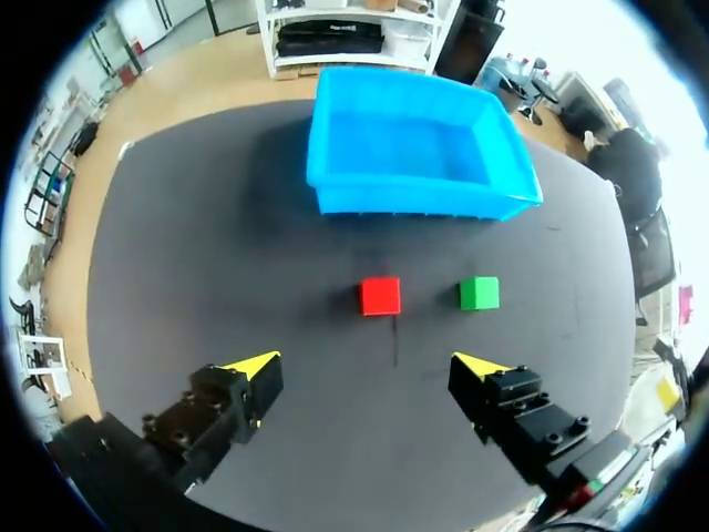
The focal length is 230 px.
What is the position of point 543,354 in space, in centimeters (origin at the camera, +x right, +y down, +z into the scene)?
(23.1, 10.7, 22.3)

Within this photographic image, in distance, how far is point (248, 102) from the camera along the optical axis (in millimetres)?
1076

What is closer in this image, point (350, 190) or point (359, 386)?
point (350, 190)

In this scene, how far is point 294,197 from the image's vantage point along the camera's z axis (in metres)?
0.228

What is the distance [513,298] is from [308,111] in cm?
35.0

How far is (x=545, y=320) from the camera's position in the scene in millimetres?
231

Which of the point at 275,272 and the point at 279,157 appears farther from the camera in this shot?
the point at 279,157

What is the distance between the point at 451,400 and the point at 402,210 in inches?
7.97

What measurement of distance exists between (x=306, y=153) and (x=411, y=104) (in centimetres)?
14.9

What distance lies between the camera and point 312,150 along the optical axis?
0.160m

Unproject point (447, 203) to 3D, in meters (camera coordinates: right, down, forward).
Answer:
(0.078, -0.065, 0.207)

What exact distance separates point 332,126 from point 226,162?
14.0 centimetres

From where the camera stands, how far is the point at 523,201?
183 mm

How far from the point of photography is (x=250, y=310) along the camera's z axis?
0.664ft

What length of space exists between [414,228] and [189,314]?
0.837 ft

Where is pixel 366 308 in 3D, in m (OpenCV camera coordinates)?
(0.001, 0.030, 0.186)

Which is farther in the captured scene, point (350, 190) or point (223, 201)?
point (223, 201)

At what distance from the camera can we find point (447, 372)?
20.9 cm

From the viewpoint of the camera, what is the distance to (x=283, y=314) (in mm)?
205

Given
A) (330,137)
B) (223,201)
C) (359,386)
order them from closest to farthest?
(359,386)
(223,201)
(330,137)

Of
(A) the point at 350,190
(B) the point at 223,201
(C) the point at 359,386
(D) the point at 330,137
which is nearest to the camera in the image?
(A) the point at 350,190

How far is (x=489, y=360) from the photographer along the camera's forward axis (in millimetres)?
214

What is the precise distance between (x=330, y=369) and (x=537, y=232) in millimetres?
309
